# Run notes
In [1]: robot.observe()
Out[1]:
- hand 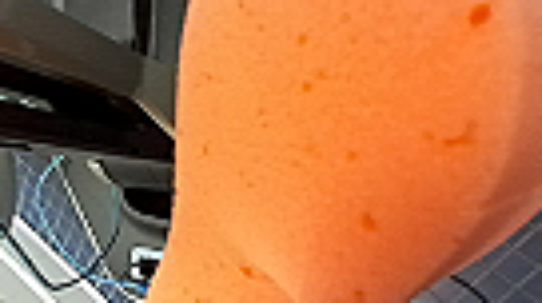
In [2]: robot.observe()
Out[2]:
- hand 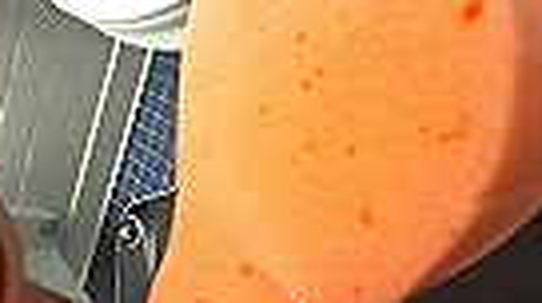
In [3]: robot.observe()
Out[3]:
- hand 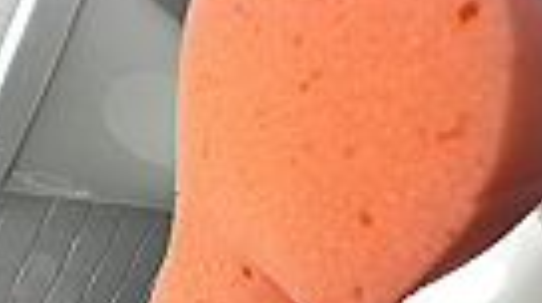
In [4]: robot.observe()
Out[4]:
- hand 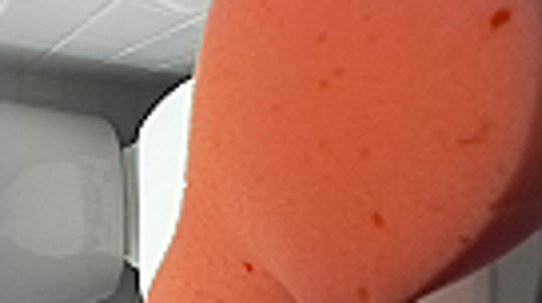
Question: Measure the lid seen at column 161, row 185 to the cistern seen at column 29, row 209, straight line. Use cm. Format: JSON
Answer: {"value_cm": 22.1}

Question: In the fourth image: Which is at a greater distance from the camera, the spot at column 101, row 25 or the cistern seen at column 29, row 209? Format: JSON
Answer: {"value": "cistern seen at column 29, row 209"}

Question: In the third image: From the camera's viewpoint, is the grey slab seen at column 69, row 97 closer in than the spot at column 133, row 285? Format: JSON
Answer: {"value": true}

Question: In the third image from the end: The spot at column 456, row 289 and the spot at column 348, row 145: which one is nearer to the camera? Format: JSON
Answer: {"value": "spot at column 348, row 145"}

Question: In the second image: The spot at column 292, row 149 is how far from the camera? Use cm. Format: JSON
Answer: {"value_cm": 7.4}

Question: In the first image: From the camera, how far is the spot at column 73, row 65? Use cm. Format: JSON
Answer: {"value_cm": 19.9}

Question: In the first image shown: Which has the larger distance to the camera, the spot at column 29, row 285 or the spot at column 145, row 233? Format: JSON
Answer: {"value": "spot at column 29, row 285"}

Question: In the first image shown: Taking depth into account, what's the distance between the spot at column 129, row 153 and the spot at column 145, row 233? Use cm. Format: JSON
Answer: {"value_cm": 25.5}

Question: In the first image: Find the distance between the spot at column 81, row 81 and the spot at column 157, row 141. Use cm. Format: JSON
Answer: {"value_cm": 8.1}

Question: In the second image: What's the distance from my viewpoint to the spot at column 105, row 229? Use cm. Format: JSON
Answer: {"value_cm": 114.9}

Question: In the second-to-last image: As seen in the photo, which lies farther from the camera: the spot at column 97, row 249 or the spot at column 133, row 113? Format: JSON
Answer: {"value": "spot at column 97, row 249"}

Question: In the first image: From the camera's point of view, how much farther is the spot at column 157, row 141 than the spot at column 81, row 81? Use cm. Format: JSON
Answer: {"value_cm": 6.9}

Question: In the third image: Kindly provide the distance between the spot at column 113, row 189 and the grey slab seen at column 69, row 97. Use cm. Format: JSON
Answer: {"value_cm": 18.0}

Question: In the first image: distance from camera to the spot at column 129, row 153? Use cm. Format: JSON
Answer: {"value_cm": 25.7}

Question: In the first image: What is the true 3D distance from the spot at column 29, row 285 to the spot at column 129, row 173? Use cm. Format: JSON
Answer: {"value_cm": 96.1}

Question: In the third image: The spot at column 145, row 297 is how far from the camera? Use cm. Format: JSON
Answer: {"value_cm": 94.9}

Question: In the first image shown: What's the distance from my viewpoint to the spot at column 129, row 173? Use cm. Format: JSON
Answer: {"value_cm": 37.4}

